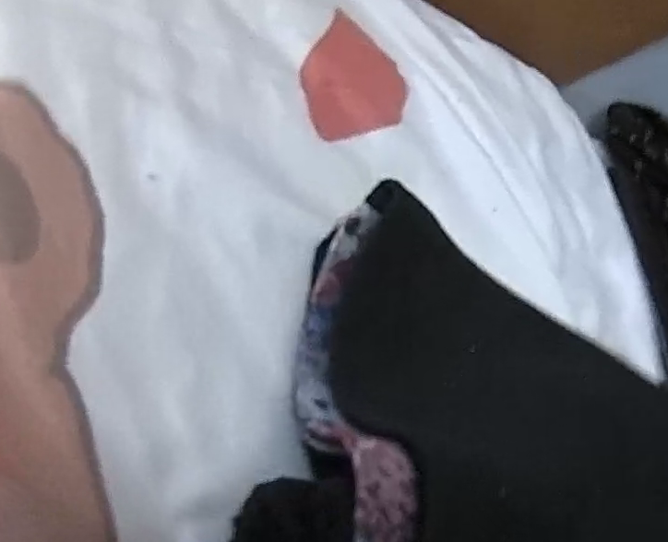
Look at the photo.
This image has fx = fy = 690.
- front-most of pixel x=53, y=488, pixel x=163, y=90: pixel x=53, y=488
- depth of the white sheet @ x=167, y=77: 20.7 centimeters
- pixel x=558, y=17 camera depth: 38.0 centimeters
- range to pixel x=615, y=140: 43.5 centimeters
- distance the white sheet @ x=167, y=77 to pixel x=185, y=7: 3.9 centimeters
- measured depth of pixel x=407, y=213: 21.8 centimeters
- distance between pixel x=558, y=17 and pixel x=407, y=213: 23.9 centimeters
